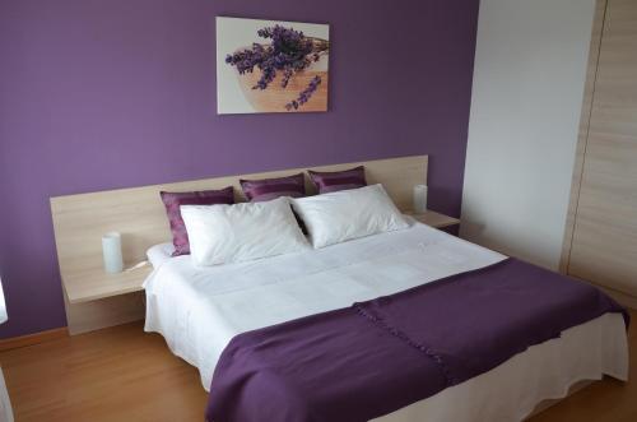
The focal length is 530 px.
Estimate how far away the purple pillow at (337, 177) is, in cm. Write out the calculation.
Opposite edges: (311, 180), (365, 175)
True span ≈ 35.5 cm
Apparent span = √((365 − 311)² + (180 − 175)²) = 54 px
Depth = focal length × true span ÷ apparent span = 530 × 35.5 ÷ 54 = 348.4 cm
